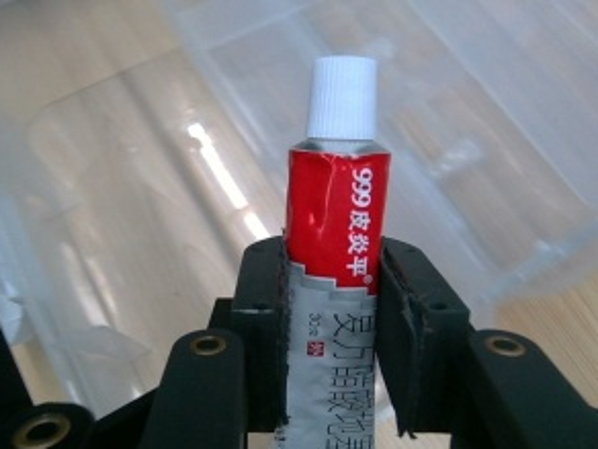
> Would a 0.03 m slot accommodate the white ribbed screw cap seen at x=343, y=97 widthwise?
Yes
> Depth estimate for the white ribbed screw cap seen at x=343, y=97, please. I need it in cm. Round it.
9 cm
